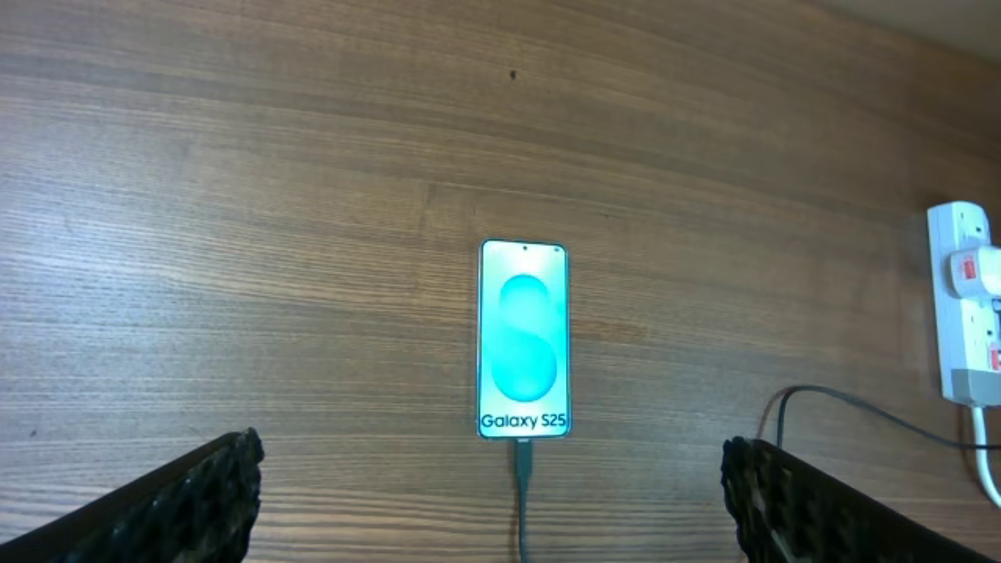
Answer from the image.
the phone, width
No need to be exact.

Roughly 69 millimeters.

What's your best estimate of how long the phone is? No need to be exact.

Roughly 144 millimeters.

How far is the phone from where the picture was taken? No need to be exact.

Roughly 377 millimeters.

